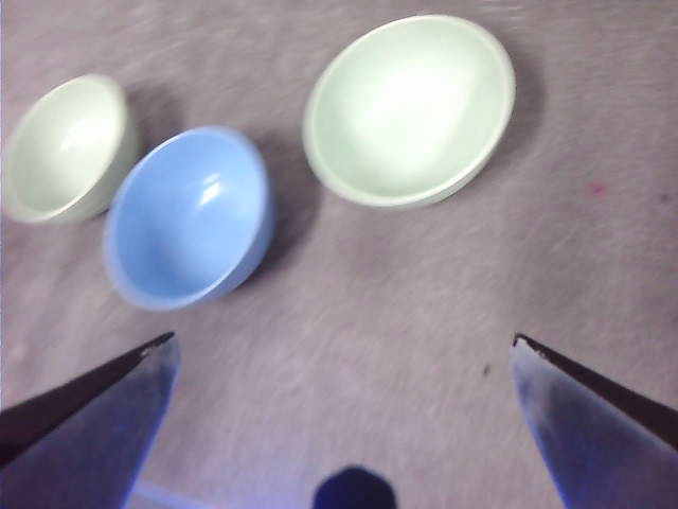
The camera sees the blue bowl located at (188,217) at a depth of 41.0 cm.
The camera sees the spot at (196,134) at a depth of 37.7 cm.
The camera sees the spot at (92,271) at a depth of 44.1 cm.
